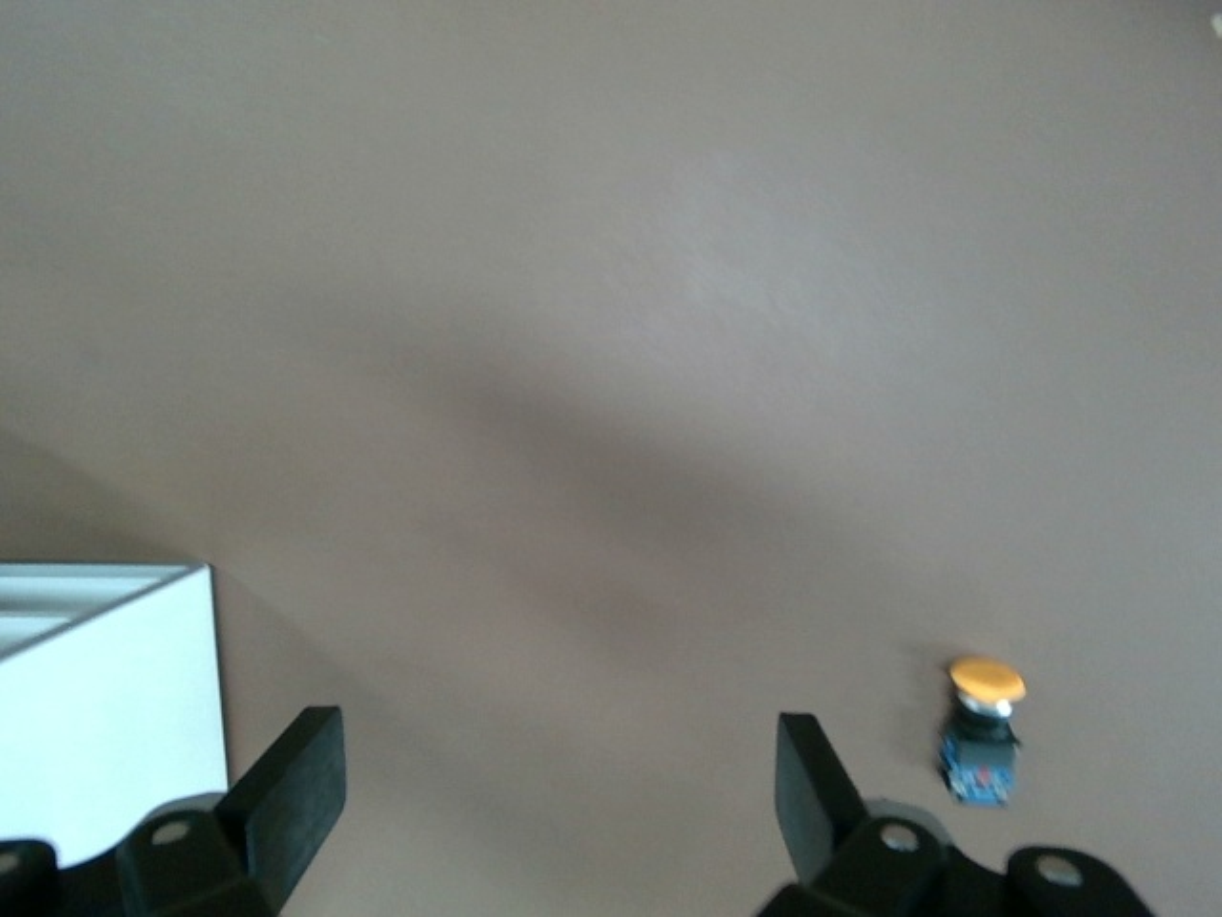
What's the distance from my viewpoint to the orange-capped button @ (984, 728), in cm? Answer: 43.4 centimeters
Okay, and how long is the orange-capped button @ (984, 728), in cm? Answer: 8.7 centimeters
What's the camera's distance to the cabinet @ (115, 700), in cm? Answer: 40.4 centimeters
